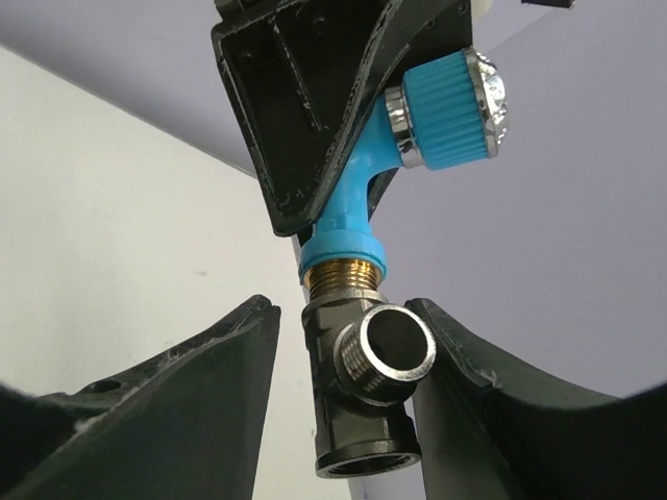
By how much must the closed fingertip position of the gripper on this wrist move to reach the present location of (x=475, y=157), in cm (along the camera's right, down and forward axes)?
(4.6, -4.9, 0.2)

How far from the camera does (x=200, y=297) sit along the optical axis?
0.697 m

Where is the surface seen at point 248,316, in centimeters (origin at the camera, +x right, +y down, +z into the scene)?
(-2.2, 1.7, 11.8)

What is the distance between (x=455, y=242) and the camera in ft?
2.658

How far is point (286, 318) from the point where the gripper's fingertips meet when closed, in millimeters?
718

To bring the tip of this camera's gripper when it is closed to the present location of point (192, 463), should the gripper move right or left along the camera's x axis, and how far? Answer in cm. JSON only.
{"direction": "left", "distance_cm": 2.4}

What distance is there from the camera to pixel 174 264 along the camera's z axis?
2.241ft

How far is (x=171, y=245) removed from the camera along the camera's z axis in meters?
0.695

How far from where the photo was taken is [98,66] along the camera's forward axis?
711 millimetres

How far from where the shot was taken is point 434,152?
15.1 centimetres

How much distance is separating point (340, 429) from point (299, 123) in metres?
0.096

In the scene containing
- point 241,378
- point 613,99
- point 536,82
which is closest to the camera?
point 241,378

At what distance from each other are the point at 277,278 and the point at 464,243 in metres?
0.361

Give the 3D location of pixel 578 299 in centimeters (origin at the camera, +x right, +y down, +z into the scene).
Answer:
(36.9, 7.4, 66.2)

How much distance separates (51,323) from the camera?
0.493 metres

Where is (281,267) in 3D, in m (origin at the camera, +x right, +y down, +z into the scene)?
(-0.104, 0.035, 0.920)

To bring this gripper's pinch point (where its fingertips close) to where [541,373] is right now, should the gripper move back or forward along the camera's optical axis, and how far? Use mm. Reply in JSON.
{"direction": "back", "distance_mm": 67}

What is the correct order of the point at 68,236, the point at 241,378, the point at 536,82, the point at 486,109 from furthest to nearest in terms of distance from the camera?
the point at 536,82, the point at 68,236, the point at 486,109, the point at 241,378

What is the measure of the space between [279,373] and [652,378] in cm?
55.1

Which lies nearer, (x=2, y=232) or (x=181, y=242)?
(x=2, y=232)

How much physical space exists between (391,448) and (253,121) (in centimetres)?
11.2

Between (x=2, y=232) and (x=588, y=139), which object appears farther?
(x=588, y=139)

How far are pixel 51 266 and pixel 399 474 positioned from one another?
2.043 ft

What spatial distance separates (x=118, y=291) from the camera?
581 millimetres

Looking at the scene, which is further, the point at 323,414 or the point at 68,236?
the point at 68,236

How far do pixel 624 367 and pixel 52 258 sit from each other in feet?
2.463

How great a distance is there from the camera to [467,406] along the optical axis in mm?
75
